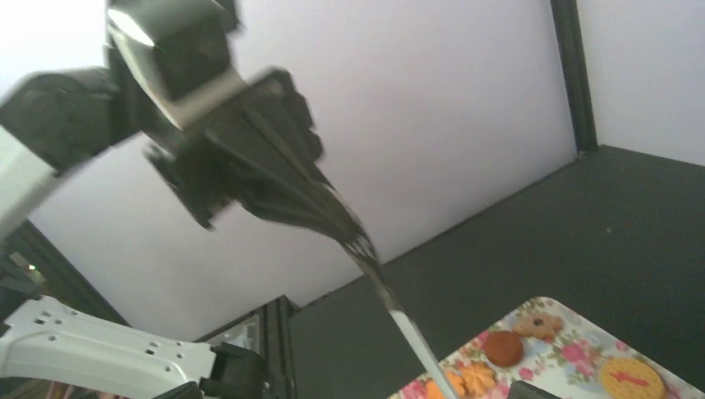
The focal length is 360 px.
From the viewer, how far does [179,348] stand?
396 mm

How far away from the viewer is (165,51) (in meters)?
0.16

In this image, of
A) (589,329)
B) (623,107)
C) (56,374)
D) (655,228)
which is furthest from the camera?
(623,107)

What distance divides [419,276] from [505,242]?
155 mm

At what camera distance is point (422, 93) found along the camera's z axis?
670 millimetres

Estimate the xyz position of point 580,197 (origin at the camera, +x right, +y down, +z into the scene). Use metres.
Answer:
(0.401, -0.005, 0.617)

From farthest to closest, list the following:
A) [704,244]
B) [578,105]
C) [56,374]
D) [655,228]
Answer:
[578,105]
[655,228]
[704,244]
[56,374]

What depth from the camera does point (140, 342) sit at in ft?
1.25

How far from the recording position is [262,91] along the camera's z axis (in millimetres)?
208

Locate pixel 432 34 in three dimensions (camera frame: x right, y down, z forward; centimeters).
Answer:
(15.1, -29.6, 63.9)

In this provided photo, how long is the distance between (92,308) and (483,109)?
0.82 meters

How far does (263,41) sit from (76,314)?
1.503ft

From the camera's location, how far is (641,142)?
2.172ft

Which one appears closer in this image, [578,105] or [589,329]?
[589,329]

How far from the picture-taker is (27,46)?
0.52 meters

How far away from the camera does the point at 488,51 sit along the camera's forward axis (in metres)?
0.67

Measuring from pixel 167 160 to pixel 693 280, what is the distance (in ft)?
1.82

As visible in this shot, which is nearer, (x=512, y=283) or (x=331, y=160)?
(x=512, y=283)

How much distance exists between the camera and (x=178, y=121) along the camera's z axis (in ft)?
0.62

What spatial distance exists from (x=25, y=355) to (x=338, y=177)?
0.49 metres

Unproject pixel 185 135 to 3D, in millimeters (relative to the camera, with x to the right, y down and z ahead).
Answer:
(-86, -34, 190)

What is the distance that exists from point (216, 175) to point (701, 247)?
57.1 centimetres
